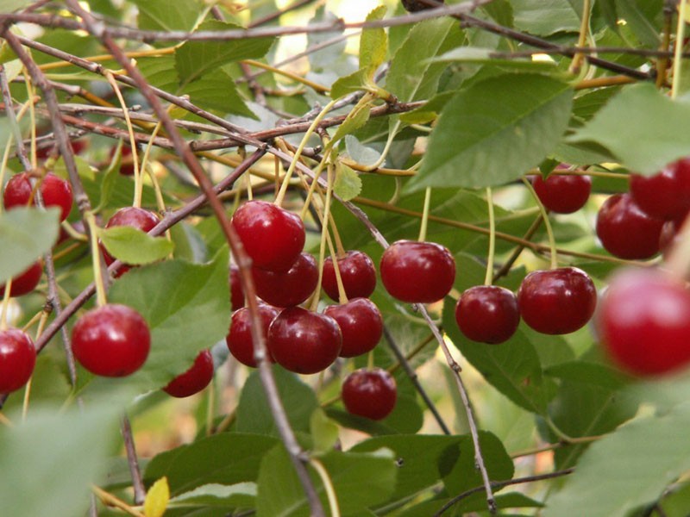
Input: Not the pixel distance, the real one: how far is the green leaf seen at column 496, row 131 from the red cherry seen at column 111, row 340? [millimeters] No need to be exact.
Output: Approx. 108 millimeters
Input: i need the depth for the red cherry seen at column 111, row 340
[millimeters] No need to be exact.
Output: Approx. 322 millimeters
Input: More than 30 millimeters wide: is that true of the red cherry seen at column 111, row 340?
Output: No
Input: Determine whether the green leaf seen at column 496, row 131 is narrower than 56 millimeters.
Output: Yes
